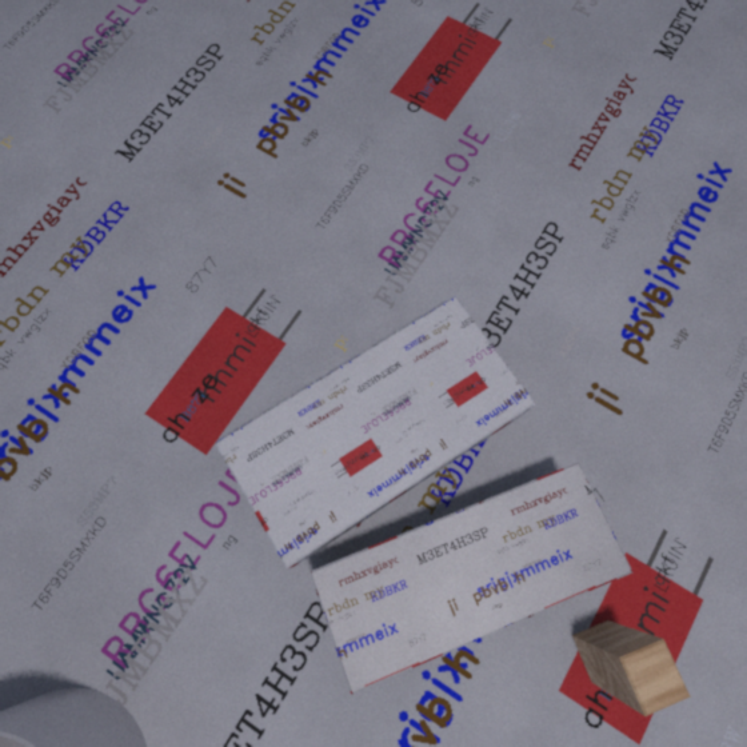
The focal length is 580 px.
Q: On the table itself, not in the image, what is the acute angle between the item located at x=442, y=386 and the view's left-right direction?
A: About 33 degrees
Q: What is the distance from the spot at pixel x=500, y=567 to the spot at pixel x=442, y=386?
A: About 0.078 m
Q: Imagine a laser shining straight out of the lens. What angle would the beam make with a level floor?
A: About 74 degrees
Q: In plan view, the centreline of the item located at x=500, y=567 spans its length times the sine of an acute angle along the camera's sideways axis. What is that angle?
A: About 69 degrees
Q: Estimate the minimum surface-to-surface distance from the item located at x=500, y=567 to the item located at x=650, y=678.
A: About 0.020 m
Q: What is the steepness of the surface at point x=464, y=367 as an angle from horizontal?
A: About 0 degrees
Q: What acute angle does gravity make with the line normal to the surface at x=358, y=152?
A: About 0 degrees
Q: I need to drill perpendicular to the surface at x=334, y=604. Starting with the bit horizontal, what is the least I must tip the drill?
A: About 90 degrees
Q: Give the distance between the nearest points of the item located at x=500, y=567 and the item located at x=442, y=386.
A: About 0.006 m
